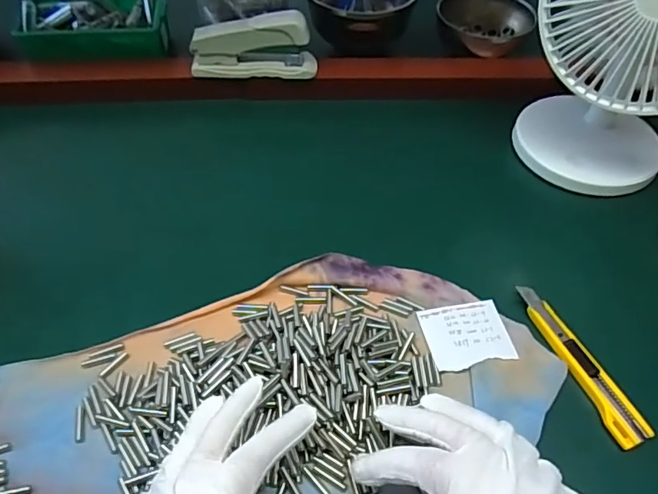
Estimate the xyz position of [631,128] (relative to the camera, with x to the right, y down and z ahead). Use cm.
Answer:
(29.6, -11.3, 49.6)

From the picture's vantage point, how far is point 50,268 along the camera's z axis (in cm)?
43.2

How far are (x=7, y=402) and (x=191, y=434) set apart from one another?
143 mm

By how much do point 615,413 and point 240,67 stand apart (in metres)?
0.450

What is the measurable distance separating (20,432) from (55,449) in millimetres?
29

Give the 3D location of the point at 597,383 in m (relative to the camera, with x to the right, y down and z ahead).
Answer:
(0.182, 0.094, 0.325)

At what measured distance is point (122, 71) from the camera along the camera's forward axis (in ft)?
1.839

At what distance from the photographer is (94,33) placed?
53.5 cm

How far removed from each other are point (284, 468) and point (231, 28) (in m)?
0.406

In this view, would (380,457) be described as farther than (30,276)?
No

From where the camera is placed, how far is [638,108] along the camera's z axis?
393 millimetres

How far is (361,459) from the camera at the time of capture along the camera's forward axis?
26.2cm

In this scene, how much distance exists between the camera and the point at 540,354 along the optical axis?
34.4 centimetres

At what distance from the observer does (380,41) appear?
612 millimetres

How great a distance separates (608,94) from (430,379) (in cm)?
26.6

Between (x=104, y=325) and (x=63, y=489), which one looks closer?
(x=63, y=489)

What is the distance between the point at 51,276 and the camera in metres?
0.426

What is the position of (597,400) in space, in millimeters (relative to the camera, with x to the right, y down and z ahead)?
(179, 103, 317)

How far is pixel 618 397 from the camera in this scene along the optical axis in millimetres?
315

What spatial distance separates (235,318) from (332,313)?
2.81 inches

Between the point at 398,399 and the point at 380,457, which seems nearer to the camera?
the point at 380,457

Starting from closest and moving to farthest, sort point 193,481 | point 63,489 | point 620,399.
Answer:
point 193,481, point 63,489, point 620,399

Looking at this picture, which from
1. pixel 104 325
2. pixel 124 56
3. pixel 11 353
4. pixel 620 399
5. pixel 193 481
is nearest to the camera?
pixel 193 481
